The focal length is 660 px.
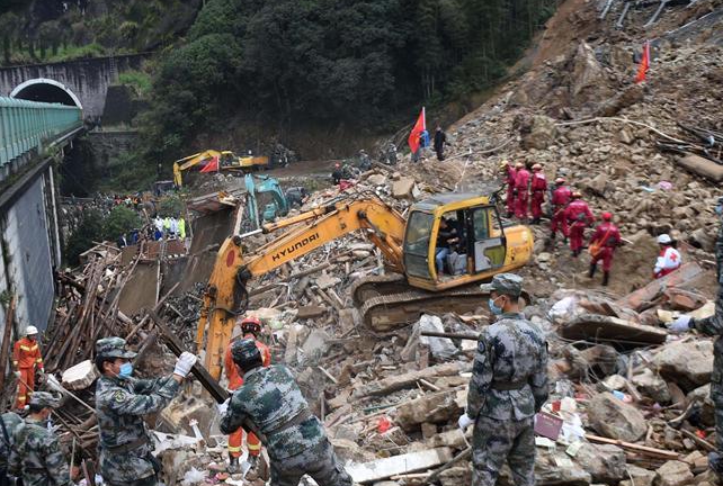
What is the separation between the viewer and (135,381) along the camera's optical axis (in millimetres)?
4828

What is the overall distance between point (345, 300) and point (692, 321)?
24.6 feet

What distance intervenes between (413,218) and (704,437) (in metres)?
5.33

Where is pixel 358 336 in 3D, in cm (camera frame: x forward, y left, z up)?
(1079, 5, -155)

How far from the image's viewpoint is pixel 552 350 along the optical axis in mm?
7844

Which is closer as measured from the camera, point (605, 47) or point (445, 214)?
point (445, 214)

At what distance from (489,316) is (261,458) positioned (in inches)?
189

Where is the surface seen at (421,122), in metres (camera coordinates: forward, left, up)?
(18.64, -1.65, 3.34)

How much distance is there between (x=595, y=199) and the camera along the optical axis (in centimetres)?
1440

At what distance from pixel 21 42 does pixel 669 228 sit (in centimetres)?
5859

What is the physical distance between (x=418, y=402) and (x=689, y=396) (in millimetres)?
2445

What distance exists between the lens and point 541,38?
35.0 meters

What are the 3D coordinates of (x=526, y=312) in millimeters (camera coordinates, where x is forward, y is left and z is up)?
(9502, -2339, -994)

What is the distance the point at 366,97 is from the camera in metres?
37.0

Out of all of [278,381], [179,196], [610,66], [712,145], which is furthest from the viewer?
[179,196]

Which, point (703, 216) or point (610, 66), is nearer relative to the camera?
point (703, 216)

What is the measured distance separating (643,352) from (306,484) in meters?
4.16

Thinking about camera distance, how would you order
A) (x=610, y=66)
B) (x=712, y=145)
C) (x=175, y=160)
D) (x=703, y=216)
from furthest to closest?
(x=175, y=160) → (x=610, y=66) → (x=712, y=145) → (x=703, y=216)

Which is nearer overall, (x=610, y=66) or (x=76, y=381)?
(x=76, y=381)

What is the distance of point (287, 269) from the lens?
580 inches

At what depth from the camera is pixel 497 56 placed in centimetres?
3559

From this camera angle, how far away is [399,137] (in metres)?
35.6

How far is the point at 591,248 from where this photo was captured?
1144 centimetres
